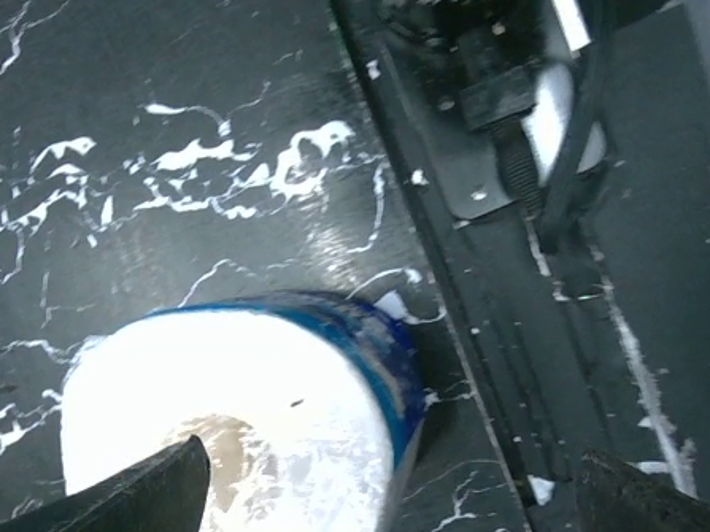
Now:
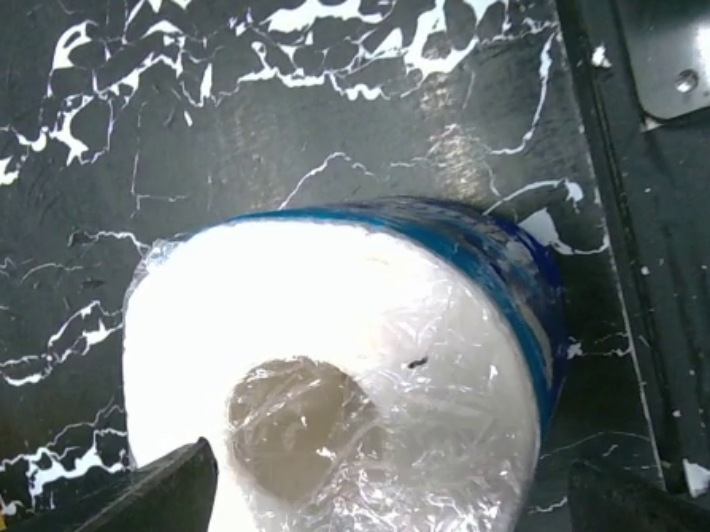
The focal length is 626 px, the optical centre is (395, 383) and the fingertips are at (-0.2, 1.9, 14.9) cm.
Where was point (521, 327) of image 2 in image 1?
[370, 372]
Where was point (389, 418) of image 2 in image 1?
[280, 446]
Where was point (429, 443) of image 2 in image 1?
[311, 462]
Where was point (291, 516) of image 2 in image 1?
out of view
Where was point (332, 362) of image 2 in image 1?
[231, 415]
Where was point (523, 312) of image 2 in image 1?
[372, 362]
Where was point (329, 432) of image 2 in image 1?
[236, 467]
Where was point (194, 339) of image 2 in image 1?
[126, 408]
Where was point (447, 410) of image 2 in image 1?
[322, 436]
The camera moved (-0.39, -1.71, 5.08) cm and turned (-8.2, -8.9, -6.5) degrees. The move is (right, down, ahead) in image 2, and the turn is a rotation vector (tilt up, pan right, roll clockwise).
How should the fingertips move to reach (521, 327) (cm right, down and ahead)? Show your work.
Same point in image 1: (370, 372)
Lens distortion: small
Corrected for the turn = (370, 372) rotated by (8.2, 8.9, 6.5) degrees = (474, 284)
Parallax in x = 474 - 521 = -47 px
Pixels from centre = 474 - 395 = 79 px
Depth = (focal length * move right - pixels from centre * move ahead) / parallax = (626 * (-0.39) - 79 * 5.08) / (-47) = (-244.14 - 401.32) / (-47) = -645.46 / (-47) = 13.7 cm
Right of the camera = (x - centre x) * depth / focal length = (521 - 395) * 13.7 / 626 = 2.8 cm
Down from the camera = (y - centre y) * depth / focal length = (327 - 383) * 13.7 / 626 = -1.2 cm
Offset = (right, down, depth) - fingertips = (2.8, -1.2, 13.7) - (-0.2, 1.9, 14.9) = (3.0, -3.1, -1.2) cm
Between the fingers? no
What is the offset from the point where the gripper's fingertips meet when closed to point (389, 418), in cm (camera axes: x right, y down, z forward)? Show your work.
Same point in image 1: (280, 446)
Lens distortion: small
Corrected for the turn = (280, 446) rotated by (8.2, 8.9, 6.5) degrees = (377, 348)
Parallax in y = 348 - 418 = -70 px
Pixels from centre = 348 - 383 = -35 px
Depth = (focal length * move down - pixels from centre * move ahead) / parallax = (626 * (-1.71) - (-35) * 5.08) / (-70) = (-1070.46 - (-177.8)) / (-70) = -892.66 / (-70) = 12.8 cm
Right of the camera = (x - centre x) * depth / focal length = (389 - 395) * 12.8 / 626 = -0.1 cm
Down from the camera = (y - centre y) * depth / focal length = (418 - 383) * 12.8 / 626 = 0.7 cm
Offset = (right, down, depth) - fingertips = (-0.1, 0.7, 12.8) - (-0.2, 1.9, 14.9) = (0.1, -1.2, -2.1) cm
Between the fingers? no
